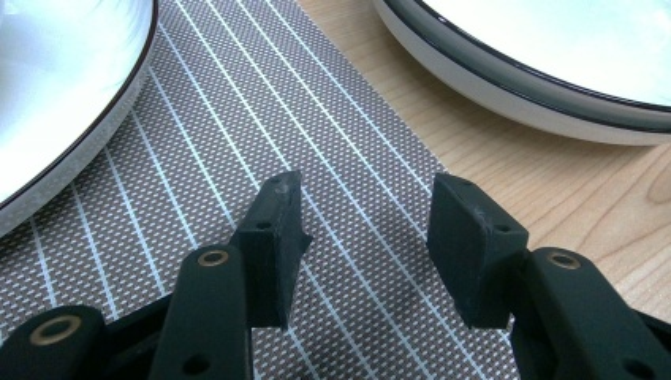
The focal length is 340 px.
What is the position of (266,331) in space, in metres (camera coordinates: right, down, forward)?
(-0.019, 0.039, 0.094)

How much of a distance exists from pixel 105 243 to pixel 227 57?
0.287ft

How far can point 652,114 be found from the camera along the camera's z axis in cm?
9.8

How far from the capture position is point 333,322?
9.7 centimetres

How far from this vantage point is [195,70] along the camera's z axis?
0.462ft

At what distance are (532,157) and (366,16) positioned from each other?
103 mm

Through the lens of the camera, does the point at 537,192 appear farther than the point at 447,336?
Yes

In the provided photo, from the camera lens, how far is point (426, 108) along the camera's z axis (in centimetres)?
14.3

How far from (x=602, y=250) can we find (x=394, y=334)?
0.081 meters

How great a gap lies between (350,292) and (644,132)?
0.101 metres

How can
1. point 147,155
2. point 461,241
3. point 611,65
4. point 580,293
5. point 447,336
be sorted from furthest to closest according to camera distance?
1. point 611,65
2. point 147,155
3. point 447,336
4. point 461,241
5. point 580,293

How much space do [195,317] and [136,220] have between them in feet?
0.221

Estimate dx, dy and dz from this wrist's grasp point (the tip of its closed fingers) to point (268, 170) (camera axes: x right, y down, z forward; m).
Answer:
(-0.033, -0.015, 0.007)

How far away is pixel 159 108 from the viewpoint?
0.423 ft

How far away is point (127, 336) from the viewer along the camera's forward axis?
6.1cm

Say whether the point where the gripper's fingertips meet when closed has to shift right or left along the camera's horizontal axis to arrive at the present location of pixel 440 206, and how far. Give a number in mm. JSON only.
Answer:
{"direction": "right", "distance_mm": 17}

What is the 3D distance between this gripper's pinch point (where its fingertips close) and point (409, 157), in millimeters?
31

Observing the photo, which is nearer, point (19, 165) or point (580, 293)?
point (580, 293)

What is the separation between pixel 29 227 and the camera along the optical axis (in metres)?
0.102

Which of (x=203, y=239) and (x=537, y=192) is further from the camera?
(x=537, y=192)

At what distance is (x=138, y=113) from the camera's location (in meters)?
0.127

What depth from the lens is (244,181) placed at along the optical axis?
117 mm

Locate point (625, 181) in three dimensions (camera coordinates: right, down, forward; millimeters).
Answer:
(115, -4, 135)

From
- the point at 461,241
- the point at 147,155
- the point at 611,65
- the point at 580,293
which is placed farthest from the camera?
the point at 611,65

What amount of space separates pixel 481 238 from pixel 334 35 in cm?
12.8

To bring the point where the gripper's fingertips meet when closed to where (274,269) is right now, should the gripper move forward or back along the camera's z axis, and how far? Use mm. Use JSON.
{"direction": "back", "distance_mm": 44}

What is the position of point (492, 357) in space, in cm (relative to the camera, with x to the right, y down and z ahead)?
(4.5, 4.7, 9.7)
